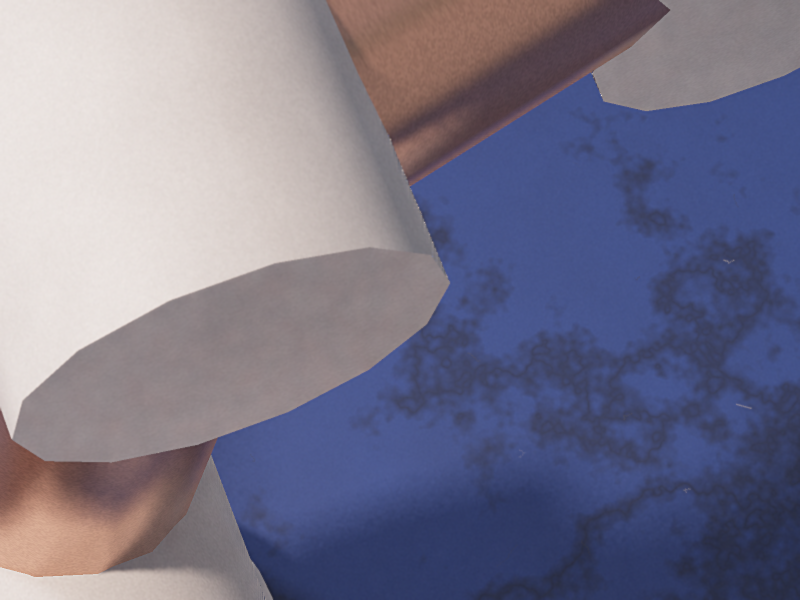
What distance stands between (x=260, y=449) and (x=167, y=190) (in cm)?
39.1

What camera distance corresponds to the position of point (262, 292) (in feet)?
1.351

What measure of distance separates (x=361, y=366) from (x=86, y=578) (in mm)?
120

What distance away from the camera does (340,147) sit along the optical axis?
419 mm

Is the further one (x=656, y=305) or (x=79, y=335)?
(x=656, y=305)

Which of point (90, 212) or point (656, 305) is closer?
point (90, 212)

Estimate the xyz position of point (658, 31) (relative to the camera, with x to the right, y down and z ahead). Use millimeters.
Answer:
(47, -49, 510)

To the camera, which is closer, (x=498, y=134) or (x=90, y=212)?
(x=90, y=212)

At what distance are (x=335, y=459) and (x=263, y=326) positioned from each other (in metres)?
0.369

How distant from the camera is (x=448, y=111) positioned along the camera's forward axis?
459 millimetres

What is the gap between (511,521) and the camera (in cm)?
78.7

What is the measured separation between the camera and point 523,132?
82.9cm

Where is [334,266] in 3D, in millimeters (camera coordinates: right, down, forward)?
(-10, -5, 413)

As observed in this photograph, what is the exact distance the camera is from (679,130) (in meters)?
0.830

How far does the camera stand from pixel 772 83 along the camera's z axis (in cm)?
83.6

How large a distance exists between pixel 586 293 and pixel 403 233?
394 mm

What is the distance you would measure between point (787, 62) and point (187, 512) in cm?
15.3

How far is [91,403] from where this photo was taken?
0.428 m

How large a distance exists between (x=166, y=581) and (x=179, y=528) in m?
0.013

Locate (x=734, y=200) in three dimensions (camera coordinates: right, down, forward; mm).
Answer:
(99, -29, 823)

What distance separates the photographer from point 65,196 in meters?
0.410
